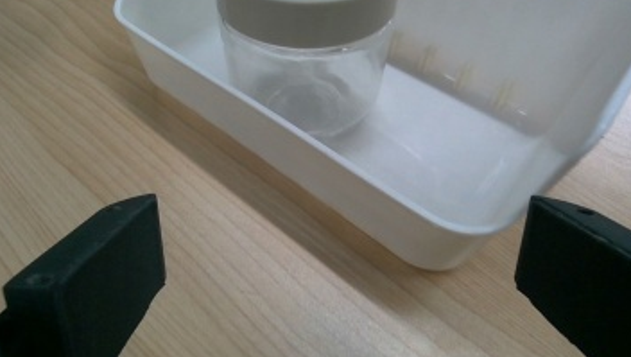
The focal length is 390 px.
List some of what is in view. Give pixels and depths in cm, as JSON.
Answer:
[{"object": "tray", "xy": [425, 234], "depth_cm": 14.0}, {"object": "jar", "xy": [305, 54], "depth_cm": 15.5}]

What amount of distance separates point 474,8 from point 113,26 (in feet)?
0.806

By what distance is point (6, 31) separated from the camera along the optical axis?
0.276 meters

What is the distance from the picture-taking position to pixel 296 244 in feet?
0.591

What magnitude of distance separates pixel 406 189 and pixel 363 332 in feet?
0.251

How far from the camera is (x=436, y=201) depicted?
19.6cm

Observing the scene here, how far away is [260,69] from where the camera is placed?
16.8cm

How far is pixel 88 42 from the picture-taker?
10.67 inches

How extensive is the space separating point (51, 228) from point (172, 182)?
0.060 meters

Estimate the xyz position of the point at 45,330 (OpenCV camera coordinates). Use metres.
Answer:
(-0.041, 0.023, 0.056)

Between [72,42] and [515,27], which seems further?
[72,42]

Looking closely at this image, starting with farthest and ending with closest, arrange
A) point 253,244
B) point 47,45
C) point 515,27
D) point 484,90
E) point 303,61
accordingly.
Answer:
point 47,45
point 484,90
point 515,27
point 253,244
point 303,61

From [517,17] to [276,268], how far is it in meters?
0.177

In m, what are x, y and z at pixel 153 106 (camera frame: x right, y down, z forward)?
(-0.098, -0.043, 0.233)

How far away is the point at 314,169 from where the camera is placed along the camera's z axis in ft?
0.539

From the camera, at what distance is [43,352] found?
5.7cm

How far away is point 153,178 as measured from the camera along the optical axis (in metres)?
0.200

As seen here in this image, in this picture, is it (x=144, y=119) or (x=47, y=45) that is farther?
(x=47, y=45)
